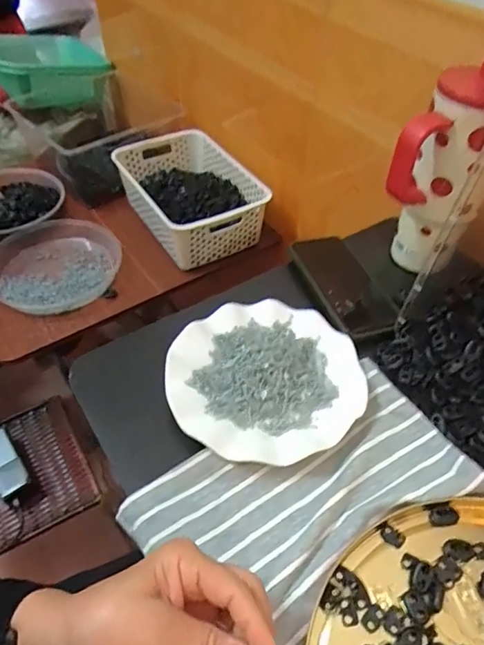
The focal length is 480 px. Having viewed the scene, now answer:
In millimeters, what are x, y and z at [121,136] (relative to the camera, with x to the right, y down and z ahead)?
(-256, -396, 1010)

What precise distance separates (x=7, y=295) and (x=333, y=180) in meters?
0.63

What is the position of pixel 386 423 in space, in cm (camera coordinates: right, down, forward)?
(13.4, 9.4, 44.0)

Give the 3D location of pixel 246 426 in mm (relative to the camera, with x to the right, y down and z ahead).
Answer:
(4, 94, 430)

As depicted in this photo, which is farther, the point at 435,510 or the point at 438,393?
the point at 438,393

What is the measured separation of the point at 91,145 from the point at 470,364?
0.82 metres

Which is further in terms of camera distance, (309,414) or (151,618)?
(309,414)

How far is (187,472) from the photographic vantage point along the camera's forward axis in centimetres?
40.3

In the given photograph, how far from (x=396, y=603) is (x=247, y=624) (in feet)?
0.43

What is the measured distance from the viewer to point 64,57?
1.60 metres

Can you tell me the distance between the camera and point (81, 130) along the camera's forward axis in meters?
1.34

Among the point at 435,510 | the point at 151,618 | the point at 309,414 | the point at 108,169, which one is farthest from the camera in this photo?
the point at 108,169

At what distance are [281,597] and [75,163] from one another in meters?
0.92

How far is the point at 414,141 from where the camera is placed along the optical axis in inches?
17.88

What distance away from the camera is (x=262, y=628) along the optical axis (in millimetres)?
273

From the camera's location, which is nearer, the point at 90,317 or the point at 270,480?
the point at 270,480

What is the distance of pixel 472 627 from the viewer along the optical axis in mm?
334

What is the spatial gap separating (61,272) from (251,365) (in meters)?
0.57

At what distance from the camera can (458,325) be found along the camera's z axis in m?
0.48

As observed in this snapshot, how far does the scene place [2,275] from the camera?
0.89m

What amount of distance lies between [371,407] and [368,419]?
1.4cm

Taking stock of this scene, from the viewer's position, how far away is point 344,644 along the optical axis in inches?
12.85

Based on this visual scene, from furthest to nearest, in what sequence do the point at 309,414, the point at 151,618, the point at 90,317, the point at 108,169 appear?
the point at 108,169 → the point at 90,317 → the point at 309,414 → the point at 151,618
